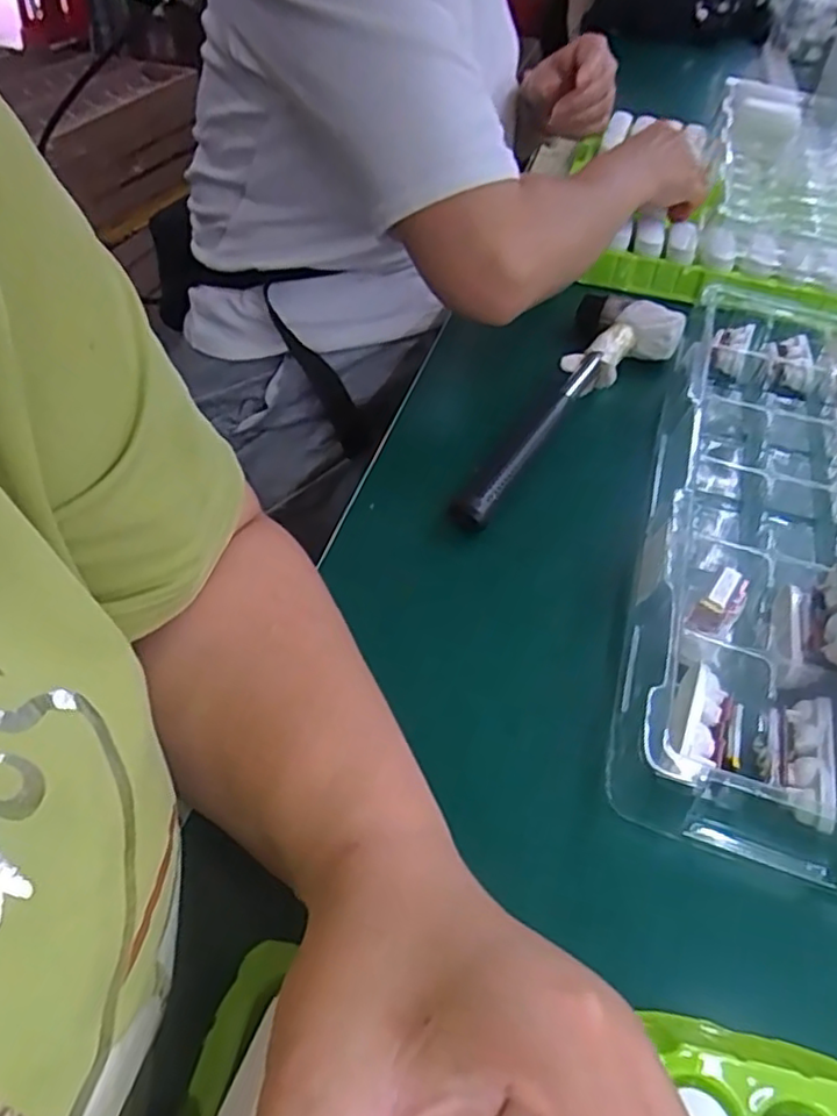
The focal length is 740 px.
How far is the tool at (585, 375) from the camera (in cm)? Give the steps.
Edge pixels: (449, 517), (678, 310)
Physical span parallel to the image plane ≈ 20.5 cm
Span in pixels = sqrt((678 - 449)^2 + (517 - 310)^2) = 309 px
Distance = focal length * physical span / span in pixels = 740 * 20.5 / 309 = 49.1 cm
